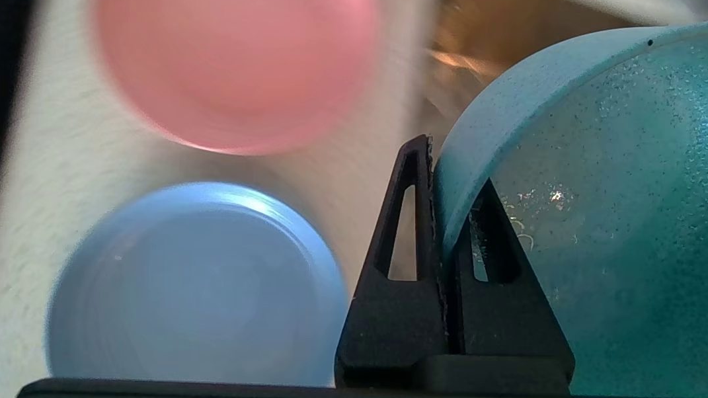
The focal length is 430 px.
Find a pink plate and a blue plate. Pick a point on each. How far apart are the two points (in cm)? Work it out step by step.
Pink plate: pixel (231, 39), depth ≈ 35.0 cm
Blue plate: pixel (192, 284), depth ≈ 32.9 cm
Offset across the image ≈ 19.6 cm
Depth offset = 35.0 − 32.9 = 2.1 cm
Total distance = √(offset across the image² + depth offset²) = √(19.6² + 2.1²) = 19.7 cm
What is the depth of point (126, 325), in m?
0.318
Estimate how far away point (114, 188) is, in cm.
32.4
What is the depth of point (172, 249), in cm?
32.7
